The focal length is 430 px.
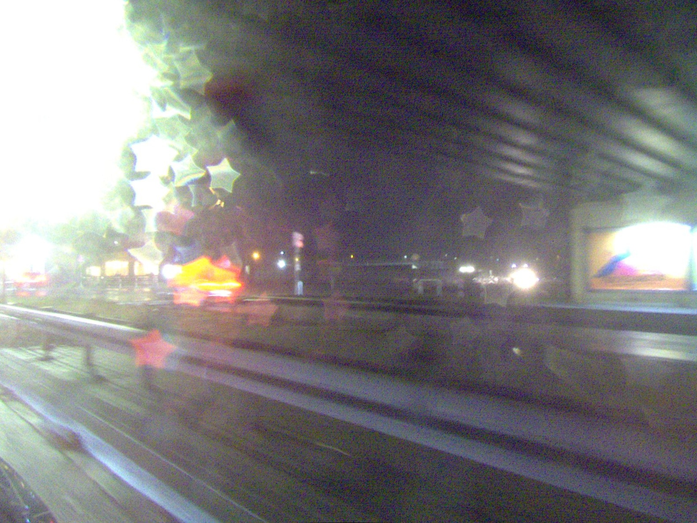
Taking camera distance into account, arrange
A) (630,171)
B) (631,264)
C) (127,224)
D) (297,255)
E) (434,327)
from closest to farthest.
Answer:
(434,327), (630,171), (631,264), (297,255), (127,224)

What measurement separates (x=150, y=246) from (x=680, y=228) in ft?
161

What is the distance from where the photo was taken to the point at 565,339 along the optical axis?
10241mm

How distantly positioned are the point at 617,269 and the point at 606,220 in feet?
7.31

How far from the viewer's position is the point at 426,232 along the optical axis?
97.8ft

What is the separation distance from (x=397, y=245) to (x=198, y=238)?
90.3 feet

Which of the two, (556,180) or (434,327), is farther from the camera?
(556,180)

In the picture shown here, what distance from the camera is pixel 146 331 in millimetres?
10574

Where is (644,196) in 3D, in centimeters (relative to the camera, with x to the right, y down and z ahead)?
(1303, -277, 1907)

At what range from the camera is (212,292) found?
58.0ft

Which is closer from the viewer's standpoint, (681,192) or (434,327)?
(434,327)

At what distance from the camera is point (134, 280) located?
47.2m

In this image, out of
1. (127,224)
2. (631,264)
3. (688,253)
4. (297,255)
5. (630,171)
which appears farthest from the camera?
(127,224)

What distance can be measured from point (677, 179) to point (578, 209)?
14.5 ft

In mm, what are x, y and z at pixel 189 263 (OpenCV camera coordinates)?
(-17646, 251, 48348)

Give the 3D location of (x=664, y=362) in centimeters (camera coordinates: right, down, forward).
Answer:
(1314, 407, 1801)

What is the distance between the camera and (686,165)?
56.0ft

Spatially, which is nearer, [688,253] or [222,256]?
[688,253]

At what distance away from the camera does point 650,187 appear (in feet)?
59.2

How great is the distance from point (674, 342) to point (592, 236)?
451 inches

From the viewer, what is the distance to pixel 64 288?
4193 cm

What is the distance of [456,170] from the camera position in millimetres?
14900

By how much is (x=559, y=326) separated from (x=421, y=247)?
74.8ft
